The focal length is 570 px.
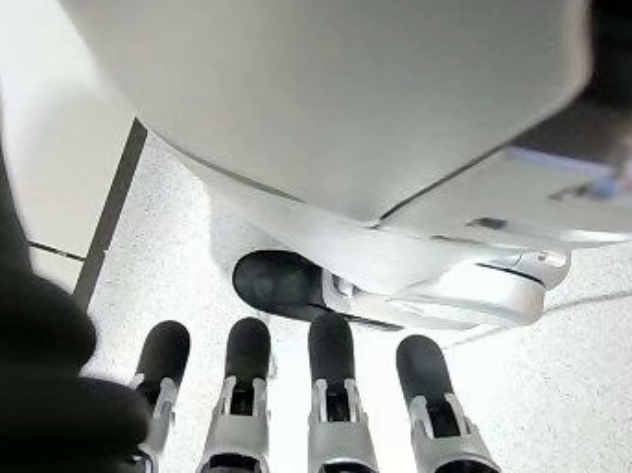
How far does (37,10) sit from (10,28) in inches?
1.19

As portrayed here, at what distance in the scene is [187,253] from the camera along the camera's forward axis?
0.594 metres

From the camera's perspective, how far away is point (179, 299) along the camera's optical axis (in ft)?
1.917

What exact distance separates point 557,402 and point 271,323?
29.7 centimetres

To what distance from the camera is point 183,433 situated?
1.835 feet

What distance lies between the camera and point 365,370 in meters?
0.600

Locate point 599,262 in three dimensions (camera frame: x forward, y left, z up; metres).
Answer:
(0.641, -0.294, -0.026)

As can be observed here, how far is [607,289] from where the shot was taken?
2.096 feet

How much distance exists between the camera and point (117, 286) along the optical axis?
0.579 metres

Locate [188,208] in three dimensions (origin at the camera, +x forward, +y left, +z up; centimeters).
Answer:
(60.3, 13.6, 3.0)

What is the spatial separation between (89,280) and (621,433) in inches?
21.70

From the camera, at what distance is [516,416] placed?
0.607 metres

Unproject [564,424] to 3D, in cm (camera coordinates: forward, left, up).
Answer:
(61.2, -24.5, -18.7)

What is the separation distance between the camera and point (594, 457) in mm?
611

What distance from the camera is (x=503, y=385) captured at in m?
0.610
